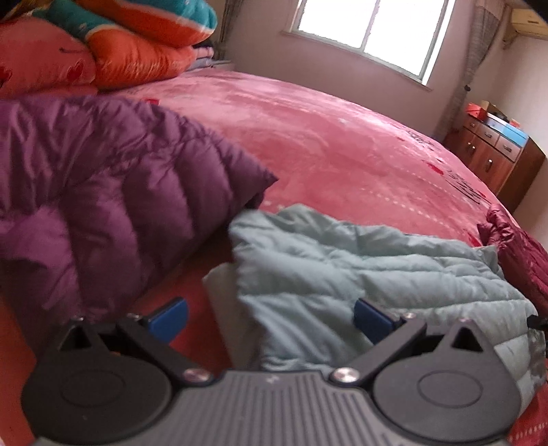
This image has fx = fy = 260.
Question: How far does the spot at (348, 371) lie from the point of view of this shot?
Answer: 62 millimetres

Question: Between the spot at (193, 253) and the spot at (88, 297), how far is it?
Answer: 109 millimetres

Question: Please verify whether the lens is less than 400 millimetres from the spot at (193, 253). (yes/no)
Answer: Yes

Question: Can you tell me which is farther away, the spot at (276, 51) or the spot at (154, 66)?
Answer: The spot at (276, 51)

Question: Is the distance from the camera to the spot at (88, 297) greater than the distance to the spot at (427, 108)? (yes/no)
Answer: No

